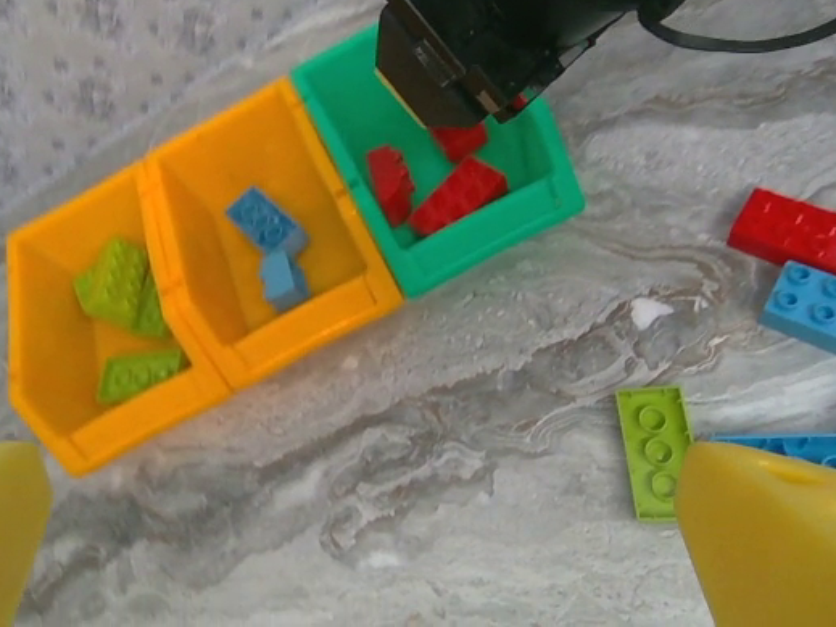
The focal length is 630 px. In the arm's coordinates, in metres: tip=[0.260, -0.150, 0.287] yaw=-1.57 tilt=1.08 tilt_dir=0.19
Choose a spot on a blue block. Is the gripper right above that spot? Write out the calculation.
Blue block: pixel (814, 305)
Where the gripper would land: (545, 610)
Gap right in the image ≈ 0.152 m
Gap up in the image ≈ 0.125 m
Image right, in the arm's axes = (cos(yaw), sin(yaw)) = (cos(-1.57), sin(-1.57)) = (0.001, -1.000)
Image up, in the arm's axes = (-sin(yaw), cos(yaw)) = (1.000, 0.001)
Move = gap right · image right + gap up · image up = 0.152 · (0.001, -1.000) + 0.125 · (1.000, 0.001) = (0.125, -0.152) m
Target = tip + move = (0.260, -0.150) + (0.125, -0.152) = (0.385, -0.302) m
Distance to move = √(0.125² + (-0.152)²) = 0.197 m
Lined up (within 0.02 m)? 0.197 ≥ 0.02, so no
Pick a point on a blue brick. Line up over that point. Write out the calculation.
Blue brick: pixel (284, 279)
Where the gripper would land: (545, 610)
Gap right in the image ≈ -0.132 m
Gap up in the image ≈ 0.188 m
Image right, in the arm's axes = (cos(yaw), sin(yaw)) = (cos(-1.57), sin(-1.57)) = (0.001, -1.000)
Image up, in the arm's axes = (-sin(yaw), cos(yaw)) = (1.000, 0.001)
Move = gap right · image right + gap up · image up = -0.132 · (0.001, -1.000) + 0.188 · (1.000, 0.001) = (0.188, 0.132) m
Target = tip + move = (0.260, -0.150) + (0.188, 0.132) = (0.448, -0.018) m
Distance to move = √(0.188² + 0.132²) = 0.230 m
Lined up before the move (within 0.02 m)? 0.230 ≥ 0.02, so no
